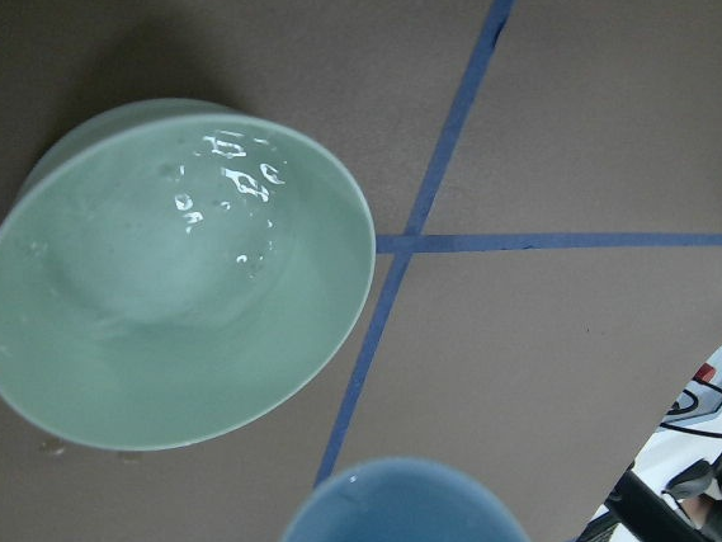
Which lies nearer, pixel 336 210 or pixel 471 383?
pixel 336 210

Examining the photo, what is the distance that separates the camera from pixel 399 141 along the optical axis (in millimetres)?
234

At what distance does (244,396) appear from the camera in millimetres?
216

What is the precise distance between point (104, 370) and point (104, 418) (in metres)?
0.018

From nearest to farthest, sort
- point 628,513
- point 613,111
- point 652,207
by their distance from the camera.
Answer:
point 613,111 → point 652,207 → point 628,513

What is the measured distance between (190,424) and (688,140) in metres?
0.302

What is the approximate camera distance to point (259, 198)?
0.691 feet

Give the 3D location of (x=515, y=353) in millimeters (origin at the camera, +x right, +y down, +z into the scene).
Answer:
(98, 52, 371)

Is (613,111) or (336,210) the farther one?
(613,111)

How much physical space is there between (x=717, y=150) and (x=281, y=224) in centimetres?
28.1

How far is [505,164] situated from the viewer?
10.66 inches

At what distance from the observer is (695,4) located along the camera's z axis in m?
0.272

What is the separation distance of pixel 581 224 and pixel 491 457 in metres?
0.202

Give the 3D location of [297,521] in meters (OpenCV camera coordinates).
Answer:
(-0.018, 0.069, 0.160)

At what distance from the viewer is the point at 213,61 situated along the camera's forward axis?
18.1 cm

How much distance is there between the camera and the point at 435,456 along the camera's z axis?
395 millimetres

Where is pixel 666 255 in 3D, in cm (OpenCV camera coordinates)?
(20.5, -1.0, 39.6)

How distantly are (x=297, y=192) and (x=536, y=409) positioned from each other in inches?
11.71

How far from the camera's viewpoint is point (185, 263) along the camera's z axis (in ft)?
0.693

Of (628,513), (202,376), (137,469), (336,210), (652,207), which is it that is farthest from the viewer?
(628,513)

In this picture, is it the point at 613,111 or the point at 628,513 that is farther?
the point at 628,513

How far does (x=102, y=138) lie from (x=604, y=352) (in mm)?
391

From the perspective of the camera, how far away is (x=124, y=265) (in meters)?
0.200
